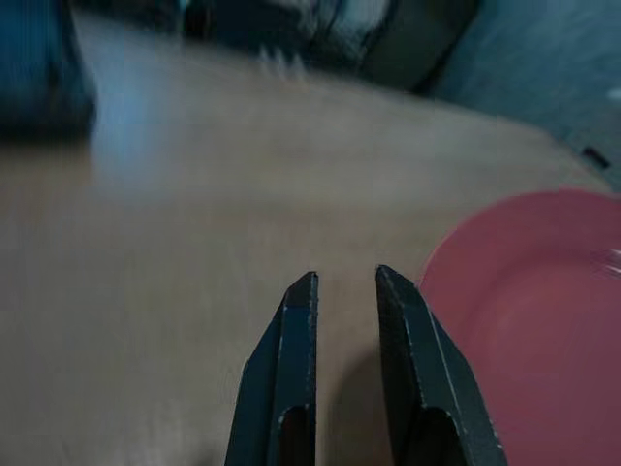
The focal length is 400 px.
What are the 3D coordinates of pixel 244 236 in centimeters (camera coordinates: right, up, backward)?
(-4.6, -0.3, -26.1)

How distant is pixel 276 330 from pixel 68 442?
12.0 centimetres

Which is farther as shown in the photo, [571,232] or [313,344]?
[571,232]

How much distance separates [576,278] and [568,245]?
17mm

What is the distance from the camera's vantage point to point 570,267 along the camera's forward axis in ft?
0.621

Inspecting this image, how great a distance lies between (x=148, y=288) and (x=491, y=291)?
0.170m

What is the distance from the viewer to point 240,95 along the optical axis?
1.321ft

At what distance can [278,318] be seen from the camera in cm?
8.4

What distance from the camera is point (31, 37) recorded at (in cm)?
27.9

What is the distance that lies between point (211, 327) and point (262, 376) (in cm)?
14.1

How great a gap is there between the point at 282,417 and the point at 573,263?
18.2cm

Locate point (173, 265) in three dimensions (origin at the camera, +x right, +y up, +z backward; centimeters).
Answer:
(-7.9, -1.9, -22.2)

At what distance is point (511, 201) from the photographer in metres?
0.188

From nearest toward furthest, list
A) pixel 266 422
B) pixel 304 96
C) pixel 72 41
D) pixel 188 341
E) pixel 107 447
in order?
pixel 266 422, pixel 107 447, pixel 188 341, pixel 72 41, pixel 304 96

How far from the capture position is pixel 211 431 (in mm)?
168

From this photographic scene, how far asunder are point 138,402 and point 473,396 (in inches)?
5.79

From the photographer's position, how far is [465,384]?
0.068 m

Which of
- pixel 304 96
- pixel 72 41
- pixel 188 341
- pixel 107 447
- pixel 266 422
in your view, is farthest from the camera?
pixel 304 96

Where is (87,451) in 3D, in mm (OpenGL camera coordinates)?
(-84, -82, -146)

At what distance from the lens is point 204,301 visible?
21.4cm

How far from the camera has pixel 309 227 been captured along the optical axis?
294 mm

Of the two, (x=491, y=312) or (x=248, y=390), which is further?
(x=491, y=312)

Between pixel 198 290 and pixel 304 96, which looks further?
pixel 304 96
